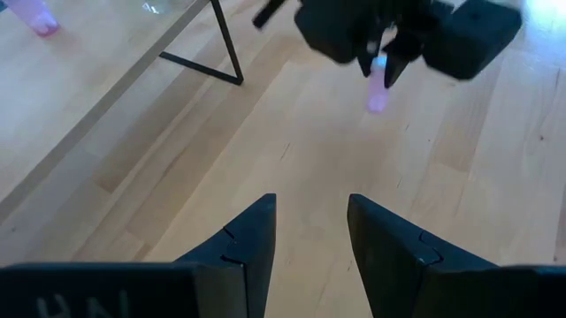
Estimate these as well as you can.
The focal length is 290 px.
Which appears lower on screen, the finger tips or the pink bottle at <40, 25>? The finger tips.
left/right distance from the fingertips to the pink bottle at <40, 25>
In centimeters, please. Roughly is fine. 25cm left.
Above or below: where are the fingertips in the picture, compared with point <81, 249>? Above.
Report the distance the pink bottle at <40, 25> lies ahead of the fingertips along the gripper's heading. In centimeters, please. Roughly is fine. 21cm.
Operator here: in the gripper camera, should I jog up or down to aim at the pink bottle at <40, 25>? Up.
